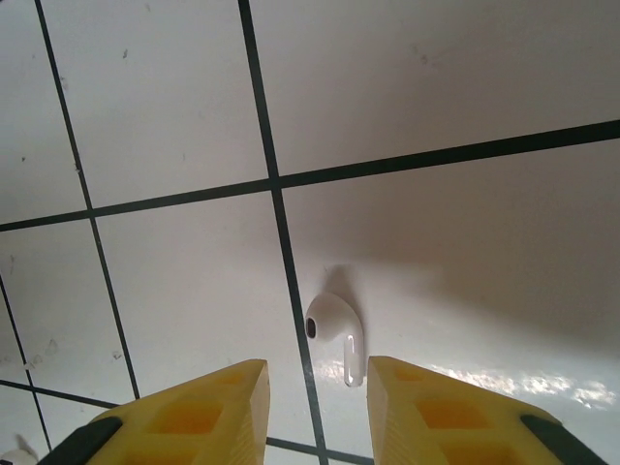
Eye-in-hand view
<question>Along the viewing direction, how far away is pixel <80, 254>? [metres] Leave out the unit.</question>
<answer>0.182</answer>
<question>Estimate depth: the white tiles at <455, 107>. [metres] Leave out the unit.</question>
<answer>0.097</answer>
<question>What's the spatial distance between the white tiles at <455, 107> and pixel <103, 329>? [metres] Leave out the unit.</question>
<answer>0.184</answer>
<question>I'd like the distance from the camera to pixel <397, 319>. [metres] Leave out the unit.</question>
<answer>0.116</answer>
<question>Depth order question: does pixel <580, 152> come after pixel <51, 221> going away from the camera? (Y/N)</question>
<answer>N</answer>
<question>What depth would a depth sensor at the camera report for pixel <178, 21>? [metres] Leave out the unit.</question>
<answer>0.129</answer>
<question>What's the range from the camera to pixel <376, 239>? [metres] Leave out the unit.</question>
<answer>0.114</answer>
